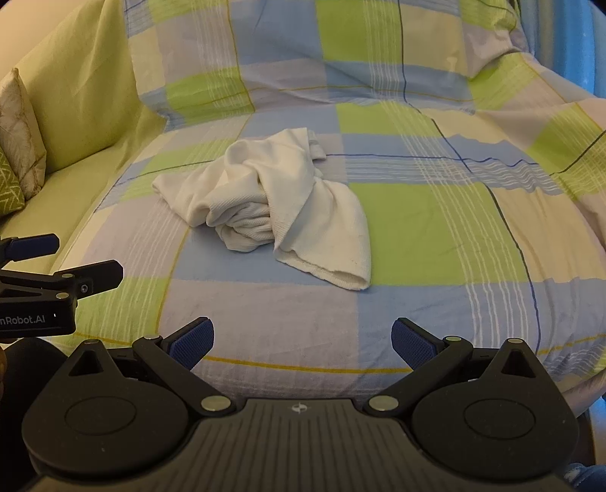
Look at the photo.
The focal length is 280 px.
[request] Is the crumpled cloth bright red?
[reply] No, it's white.
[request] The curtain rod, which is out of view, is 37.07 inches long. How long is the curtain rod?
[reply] The curtain rod is 37.07 inches long.
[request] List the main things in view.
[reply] White cloth, plaid fabric, cushions, yellow-green seat, black robot grippers
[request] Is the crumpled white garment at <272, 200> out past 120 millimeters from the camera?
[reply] Yes
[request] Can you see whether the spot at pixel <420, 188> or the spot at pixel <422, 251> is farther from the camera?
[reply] The spot at pixel <420, 188>
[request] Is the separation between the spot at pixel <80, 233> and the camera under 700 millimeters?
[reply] Yes
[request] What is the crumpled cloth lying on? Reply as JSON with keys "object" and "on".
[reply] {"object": "crumpled cloth", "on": "plaid fabric"}
